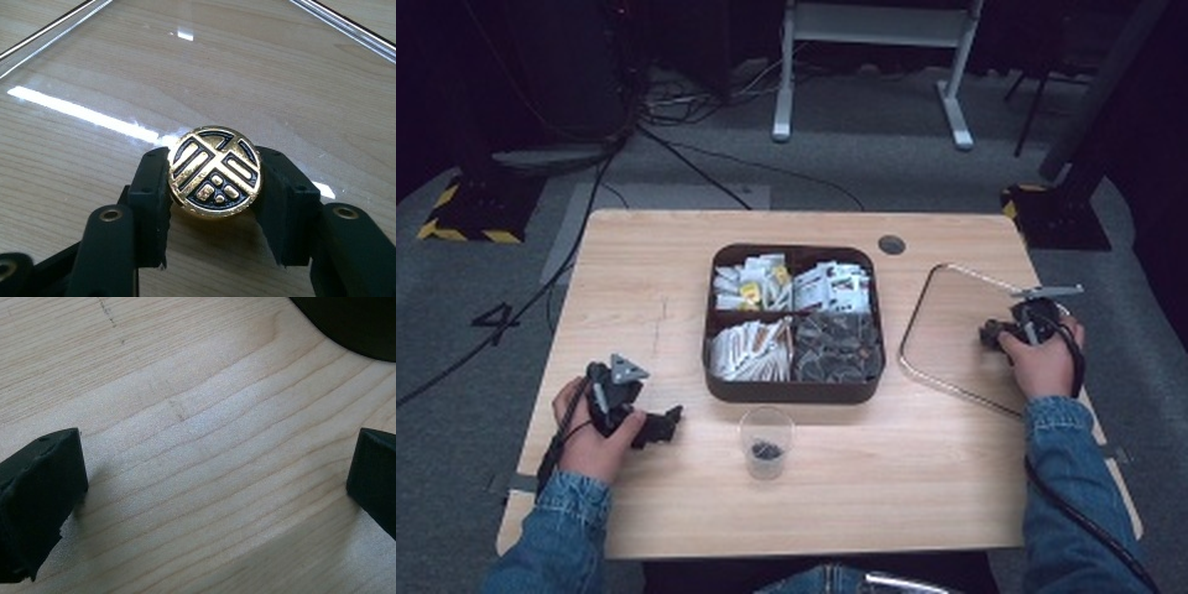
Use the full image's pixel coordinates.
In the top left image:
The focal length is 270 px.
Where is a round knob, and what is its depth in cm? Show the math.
Location: (214, 172)
Opposite edges: (214, 126), (214, 217)
Size in pixels = 217 - 126 = 91 px
True size: about 3.0 cm
Distance = focal length * true size / size in pixels = 270 * 3.0 / 91 = 8.9 cm
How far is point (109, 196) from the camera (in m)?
0.118
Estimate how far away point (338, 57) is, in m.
0.146
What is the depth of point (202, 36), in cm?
15.4
